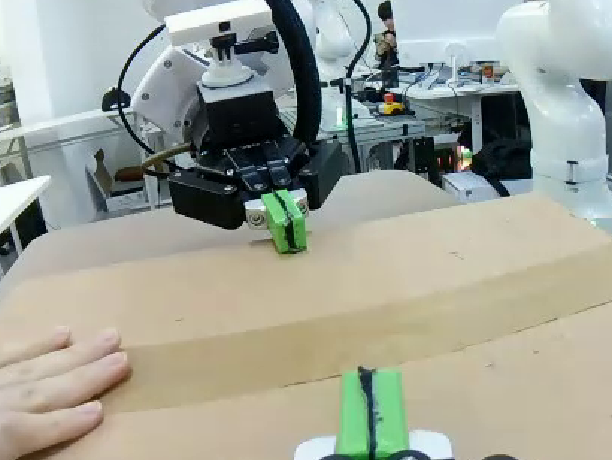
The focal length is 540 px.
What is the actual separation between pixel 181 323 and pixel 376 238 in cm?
12.7

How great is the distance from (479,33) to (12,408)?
2.296 meters

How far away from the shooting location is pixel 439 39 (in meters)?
2.190

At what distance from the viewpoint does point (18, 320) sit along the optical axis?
27.2 centimetres

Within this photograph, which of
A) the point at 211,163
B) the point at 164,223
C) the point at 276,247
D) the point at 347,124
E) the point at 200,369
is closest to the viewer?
the point at 200,369

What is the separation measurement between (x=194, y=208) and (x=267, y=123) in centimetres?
9.1

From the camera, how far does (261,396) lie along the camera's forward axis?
0.603ft

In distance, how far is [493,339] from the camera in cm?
19.3

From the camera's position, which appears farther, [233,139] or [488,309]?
[233,139]

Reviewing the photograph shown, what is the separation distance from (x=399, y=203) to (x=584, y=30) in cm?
33.0

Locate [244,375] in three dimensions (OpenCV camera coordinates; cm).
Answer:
(-2.4, 5.5, 19.8)

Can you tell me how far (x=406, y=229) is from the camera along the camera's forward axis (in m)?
0.323

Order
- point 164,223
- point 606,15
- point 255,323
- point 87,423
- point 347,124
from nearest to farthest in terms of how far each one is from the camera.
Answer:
point 87,423 → point 255,323 → point 606,15 → point 164,223 → point 347,124

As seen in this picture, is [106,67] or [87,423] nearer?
[87,423]

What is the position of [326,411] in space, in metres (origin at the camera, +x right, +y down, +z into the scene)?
(0.006, 0.060, 0.173)

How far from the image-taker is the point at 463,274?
0.264 metres

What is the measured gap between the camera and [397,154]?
245.0cm

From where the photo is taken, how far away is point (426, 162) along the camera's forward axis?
2318 millimetres

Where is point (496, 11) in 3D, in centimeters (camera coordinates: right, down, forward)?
(78.6, -92.3, 203.9)

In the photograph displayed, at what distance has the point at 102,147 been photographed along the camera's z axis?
3764 mm

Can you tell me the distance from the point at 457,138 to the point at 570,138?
2.013 meters

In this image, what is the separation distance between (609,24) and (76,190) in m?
3.515

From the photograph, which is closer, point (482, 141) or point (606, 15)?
point (606, 15)
